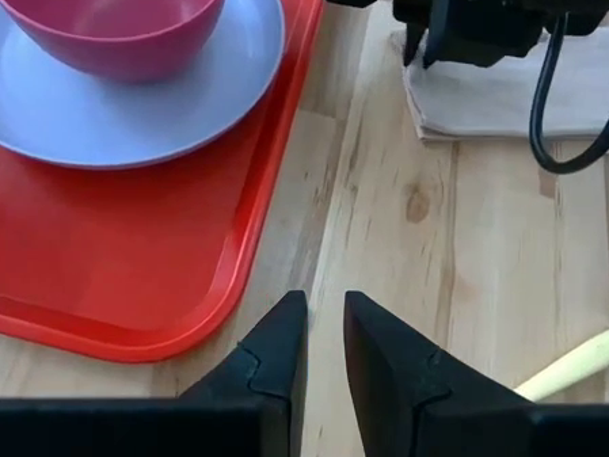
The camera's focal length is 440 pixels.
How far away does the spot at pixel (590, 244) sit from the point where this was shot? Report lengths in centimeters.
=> 34.5cm
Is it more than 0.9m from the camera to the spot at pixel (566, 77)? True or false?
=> False
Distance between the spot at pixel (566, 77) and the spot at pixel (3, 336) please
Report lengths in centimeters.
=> 49.3cm
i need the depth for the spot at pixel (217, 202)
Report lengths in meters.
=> 0.310m
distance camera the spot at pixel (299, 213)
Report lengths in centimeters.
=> 31.9cm
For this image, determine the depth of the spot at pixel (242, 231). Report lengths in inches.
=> 11.4in
